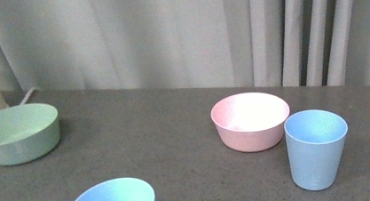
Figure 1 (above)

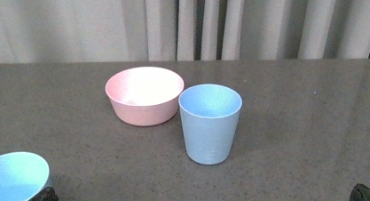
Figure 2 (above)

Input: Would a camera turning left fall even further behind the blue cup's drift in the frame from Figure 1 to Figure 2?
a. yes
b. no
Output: b.
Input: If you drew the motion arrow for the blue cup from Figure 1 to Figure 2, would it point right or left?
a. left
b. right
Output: a.
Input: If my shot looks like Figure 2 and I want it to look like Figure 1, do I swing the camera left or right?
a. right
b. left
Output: b.
